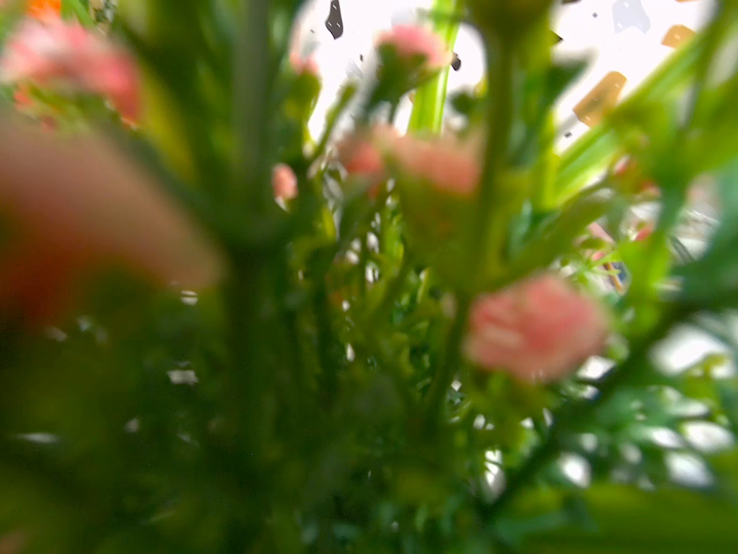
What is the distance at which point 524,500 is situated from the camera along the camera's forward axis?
2.87 inches

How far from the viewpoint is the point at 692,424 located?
0.05 m

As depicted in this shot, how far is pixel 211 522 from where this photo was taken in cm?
5.9

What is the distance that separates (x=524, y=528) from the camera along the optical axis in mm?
63

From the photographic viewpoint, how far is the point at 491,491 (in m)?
0.05

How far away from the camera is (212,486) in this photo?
0.154 feet

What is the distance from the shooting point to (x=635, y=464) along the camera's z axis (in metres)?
0.05
